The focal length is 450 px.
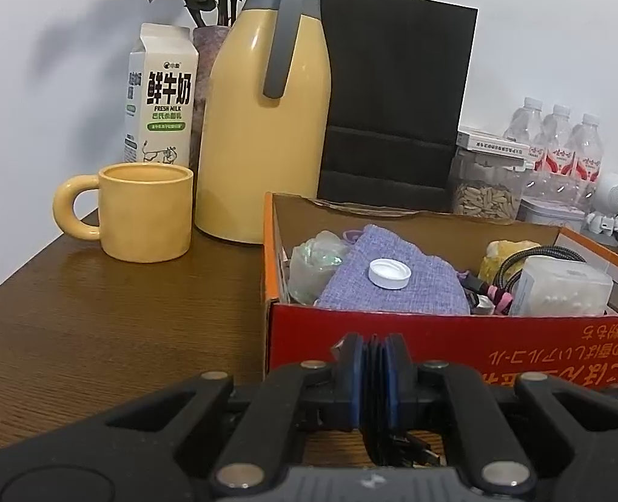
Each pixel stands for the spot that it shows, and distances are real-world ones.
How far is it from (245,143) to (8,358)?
0.30 m

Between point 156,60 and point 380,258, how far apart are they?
1.197 feet

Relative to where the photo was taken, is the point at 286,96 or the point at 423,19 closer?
the point at 286,96

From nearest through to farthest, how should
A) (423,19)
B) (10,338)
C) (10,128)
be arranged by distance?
1. (10,338)
2. (423,19)
3. (10,128)

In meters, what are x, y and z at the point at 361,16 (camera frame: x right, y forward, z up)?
(0.062, 0.550, 0.316)

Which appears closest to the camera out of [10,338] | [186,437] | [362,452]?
[186,437]

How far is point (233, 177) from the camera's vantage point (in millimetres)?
461

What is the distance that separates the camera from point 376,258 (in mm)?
345

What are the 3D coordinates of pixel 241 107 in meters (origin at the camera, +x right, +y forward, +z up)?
(-0.070, 0.437, 0.143)

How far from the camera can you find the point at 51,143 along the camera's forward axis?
0.69 m

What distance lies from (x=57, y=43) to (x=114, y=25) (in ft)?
0.38

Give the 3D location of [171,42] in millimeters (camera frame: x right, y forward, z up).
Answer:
(-180, 506, 256)

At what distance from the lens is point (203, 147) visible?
0.48 meters

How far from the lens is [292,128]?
453 mm

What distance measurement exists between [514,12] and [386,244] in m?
0.55

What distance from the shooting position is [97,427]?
0.231 feet

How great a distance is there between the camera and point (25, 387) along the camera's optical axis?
222mm

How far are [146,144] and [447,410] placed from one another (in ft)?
1.71

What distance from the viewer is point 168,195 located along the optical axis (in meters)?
0.40

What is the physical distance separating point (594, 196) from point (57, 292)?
0.82 metres

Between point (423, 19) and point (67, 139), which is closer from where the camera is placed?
point (423, 19)

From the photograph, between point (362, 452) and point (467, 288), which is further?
point (467, 288)

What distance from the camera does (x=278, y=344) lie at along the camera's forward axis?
0.697ft
